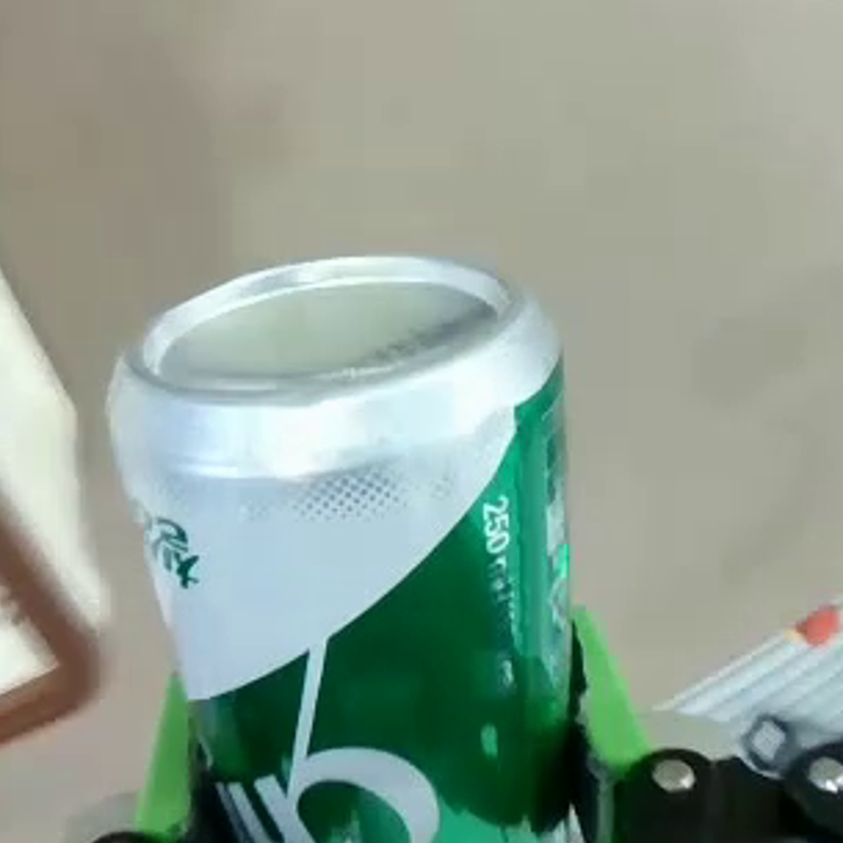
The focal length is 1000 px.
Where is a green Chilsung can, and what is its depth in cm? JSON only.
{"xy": [341, 429], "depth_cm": 9.3}
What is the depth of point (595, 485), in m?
0.533
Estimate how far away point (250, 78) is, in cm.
41.0
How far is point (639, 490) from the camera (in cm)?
54.2
